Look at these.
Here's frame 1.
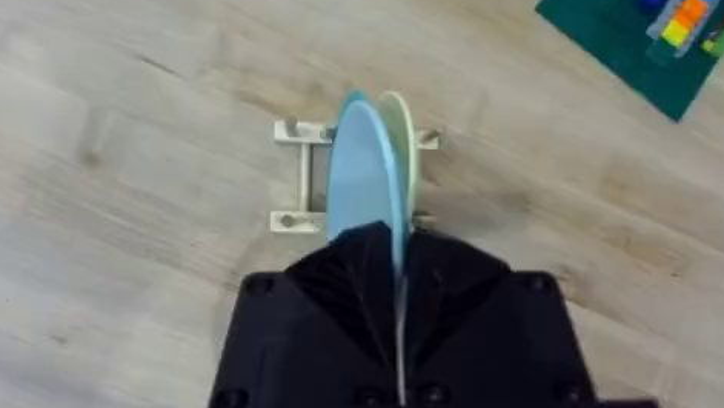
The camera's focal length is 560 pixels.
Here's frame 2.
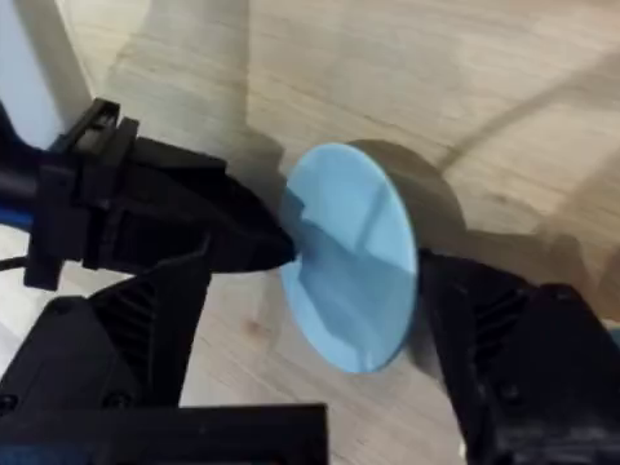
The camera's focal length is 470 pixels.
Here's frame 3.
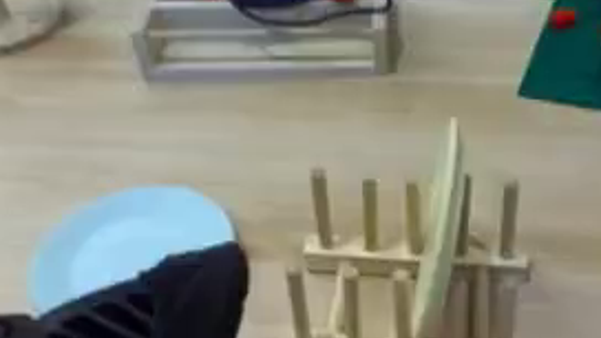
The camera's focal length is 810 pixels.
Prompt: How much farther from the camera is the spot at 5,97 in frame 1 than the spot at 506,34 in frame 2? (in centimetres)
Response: 20.5 centimetres

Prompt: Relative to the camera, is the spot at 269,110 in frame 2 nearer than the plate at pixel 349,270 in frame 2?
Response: No

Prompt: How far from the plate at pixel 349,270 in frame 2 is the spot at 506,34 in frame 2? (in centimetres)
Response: ~13.1 centimetres

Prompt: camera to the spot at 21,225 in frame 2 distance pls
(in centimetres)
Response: ~22.5 centimetres

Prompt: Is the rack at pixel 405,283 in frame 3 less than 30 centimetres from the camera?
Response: No

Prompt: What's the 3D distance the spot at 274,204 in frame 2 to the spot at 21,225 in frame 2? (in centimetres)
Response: ~13.3 centimetres

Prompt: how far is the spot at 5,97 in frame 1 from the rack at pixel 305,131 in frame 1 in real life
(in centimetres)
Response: ~21.3 centimetres

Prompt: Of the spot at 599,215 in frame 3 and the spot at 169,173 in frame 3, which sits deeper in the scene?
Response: The spot at 169,173 in frame 3

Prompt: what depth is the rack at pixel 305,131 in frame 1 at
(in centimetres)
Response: ~43.6 centimetres

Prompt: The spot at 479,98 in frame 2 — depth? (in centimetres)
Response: ~22.2 centimetres

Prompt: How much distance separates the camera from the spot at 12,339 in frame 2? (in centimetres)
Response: ~45.9 centimetres

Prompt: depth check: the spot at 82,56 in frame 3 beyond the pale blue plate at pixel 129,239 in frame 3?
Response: Yes

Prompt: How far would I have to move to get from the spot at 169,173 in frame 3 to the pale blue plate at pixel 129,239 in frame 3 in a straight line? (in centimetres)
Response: ~6.5 centimetres

